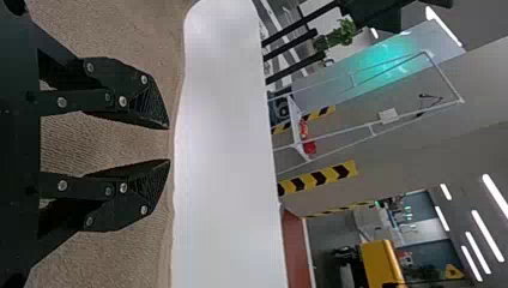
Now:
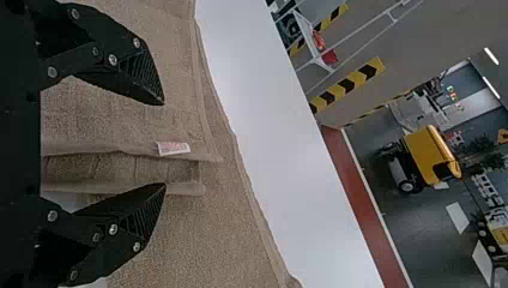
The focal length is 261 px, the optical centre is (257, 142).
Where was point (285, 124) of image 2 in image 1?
[245, 210]
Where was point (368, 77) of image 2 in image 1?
[340, 177]
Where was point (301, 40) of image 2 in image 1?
[288, 123]
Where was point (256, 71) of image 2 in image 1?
[232, 141]
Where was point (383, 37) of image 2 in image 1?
[361, 146]
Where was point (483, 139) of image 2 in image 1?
[430, 267]
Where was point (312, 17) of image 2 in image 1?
[303, 107]
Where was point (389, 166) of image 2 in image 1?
[341, 271]
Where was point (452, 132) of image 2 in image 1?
[403, 251]
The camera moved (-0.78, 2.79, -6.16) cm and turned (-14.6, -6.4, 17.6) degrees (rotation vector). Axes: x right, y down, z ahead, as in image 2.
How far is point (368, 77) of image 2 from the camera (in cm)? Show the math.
Match in image 1: (340, 177)
Lens distortion: small
Without the rotation = (340, 177) rotated by (14.6, 6.4, -17.6) degrees = (371, 78)
Parallax in x = 371 - 368 = 3 px, too small to triangulate
Depth by eye ~ 204.7 cm
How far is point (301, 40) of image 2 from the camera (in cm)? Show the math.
Match in image 1: (288, 123)
Lens distortion: small
Without the rotation = (288, 123) rotated by (14.6, 6.4, -17.6) degrees = (302, 39)
Parallax in x = 302 - 301 = 1 px, too small to triangulate
Depth by eye ~ 249.2 cm
